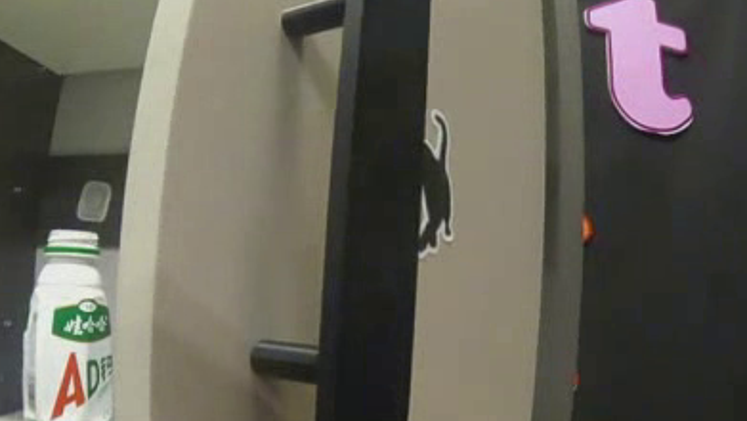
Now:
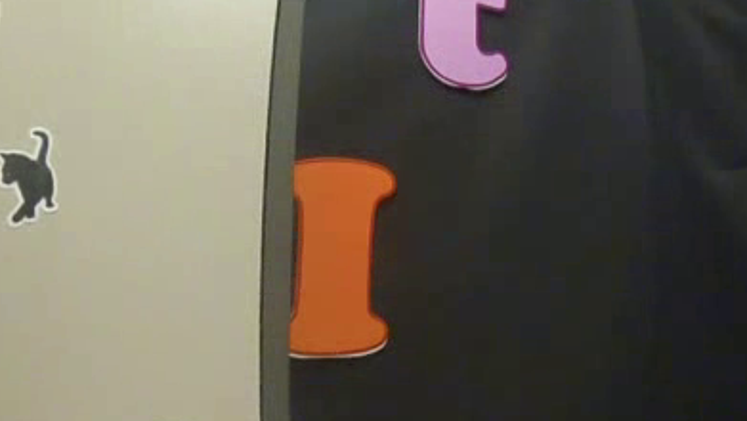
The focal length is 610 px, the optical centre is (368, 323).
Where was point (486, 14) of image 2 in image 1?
[669, 56]
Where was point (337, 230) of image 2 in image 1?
hidden
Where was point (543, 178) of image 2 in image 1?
[731, 225]
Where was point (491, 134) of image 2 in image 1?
[682, 181]
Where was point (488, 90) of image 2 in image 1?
[676, 135]
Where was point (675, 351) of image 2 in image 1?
out of view
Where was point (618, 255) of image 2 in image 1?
out of view
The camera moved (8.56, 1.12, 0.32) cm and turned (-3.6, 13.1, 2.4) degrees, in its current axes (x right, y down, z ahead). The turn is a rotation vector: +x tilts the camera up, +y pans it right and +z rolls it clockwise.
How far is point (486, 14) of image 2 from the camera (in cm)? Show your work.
Match in image 1: (669, 56)
Lens distortion: too large to triangulate
Estimated depth ≈ 93.8 cm
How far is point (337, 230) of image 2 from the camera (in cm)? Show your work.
Match in image 1: hidden, so can't triangulate
Estimated depth ≈ 88.7 cm
